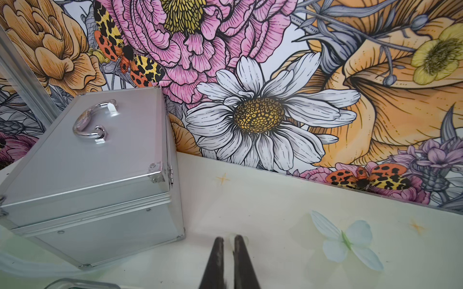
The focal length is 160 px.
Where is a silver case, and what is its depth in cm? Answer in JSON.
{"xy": [87, 162], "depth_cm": 18.5}
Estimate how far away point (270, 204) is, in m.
0.332
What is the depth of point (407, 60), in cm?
22.2
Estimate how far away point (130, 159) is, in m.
0.189
